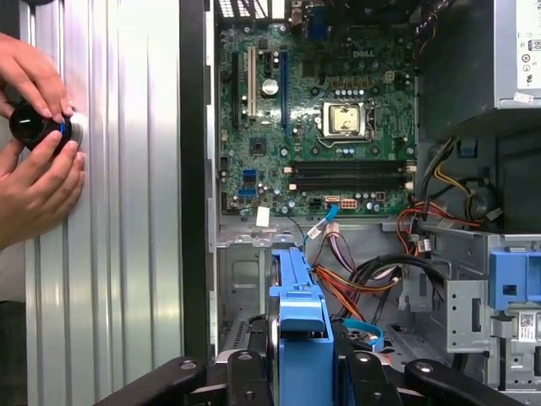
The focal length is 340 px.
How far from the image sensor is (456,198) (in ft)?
1.406

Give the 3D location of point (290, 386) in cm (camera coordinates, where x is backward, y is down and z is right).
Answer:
(-12.4, 6.7, 0.7)

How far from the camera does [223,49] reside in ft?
1.385

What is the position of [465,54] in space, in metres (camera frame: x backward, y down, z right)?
(-0.319, -0.147, 0.188)

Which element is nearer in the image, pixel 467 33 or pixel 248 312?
pixel 467 33

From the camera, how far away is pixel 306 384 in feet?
0.406

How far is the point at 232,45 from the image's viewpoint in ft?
1.383

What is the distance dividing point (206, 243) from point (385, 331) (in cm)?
28.3

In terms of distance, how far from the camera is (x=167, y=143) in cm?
44.4

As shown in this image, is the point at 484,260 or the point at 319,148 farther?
the point at 319,148

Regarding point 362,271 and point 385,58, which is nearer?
point 362,271

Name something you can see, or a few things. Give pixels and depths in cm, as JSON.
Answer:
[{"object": "ribbed metal table", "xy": [118, 211], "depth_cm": 44.7}]

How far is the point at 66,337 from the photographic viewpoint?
0.451 m

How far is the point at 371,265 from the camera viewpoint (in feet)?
1.258

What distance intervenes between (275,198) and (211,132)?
0.166 meters

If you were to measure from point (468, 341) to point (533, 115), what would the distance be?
0.208 m

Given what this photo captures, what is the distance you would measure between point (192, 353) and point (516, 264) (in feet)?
0.890

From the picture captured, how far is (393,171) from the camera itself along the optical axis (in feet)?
1.364
